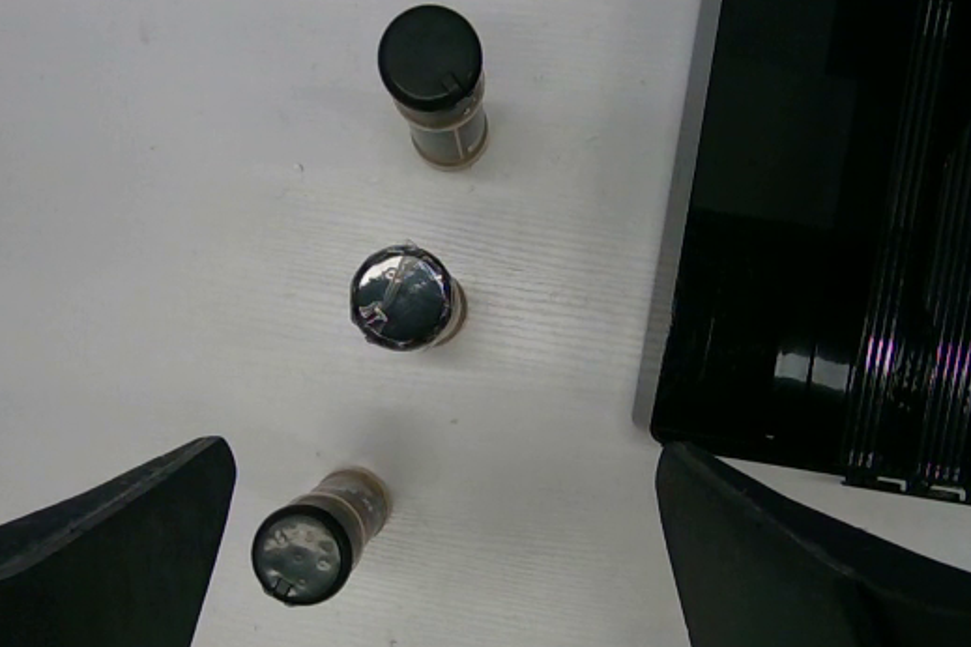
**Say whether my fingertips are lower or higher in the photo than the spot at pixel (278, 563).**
higher

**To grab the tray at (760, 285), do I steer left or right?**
right

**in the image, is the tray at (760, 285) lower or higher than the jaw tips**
higher

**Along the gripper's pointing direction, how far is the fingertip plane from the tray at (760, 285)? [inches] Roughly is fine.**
7 inches

